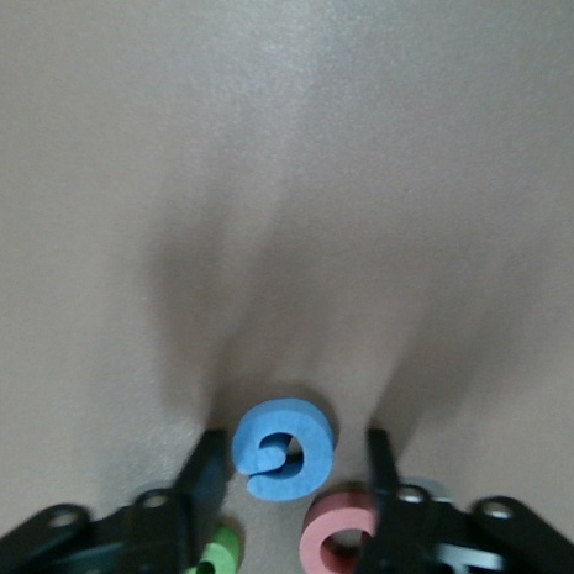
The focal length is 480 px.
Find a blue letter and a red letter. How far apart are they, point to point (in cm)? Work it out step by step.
Blue letter: pixel (283, 448), depth ≈ 14.7 cm
Red letter: pixel (337, 537), depth ≈ 16.1 cm
Difference in the image plane ≈ 3.9 cm
Depth difference = 16.1 − 14.7 = 1.4 cm
Distance = √(difference in the image plane² + depth difference²) = √(3.9² + 1.4²) = 4.1 cm
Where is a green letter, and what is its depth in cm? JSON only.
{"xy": [217, 556], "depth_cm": 15.5}
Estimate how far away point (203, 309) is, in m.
0.15
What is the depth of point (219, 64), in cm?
13.2
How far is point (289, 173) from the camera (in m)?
0.14
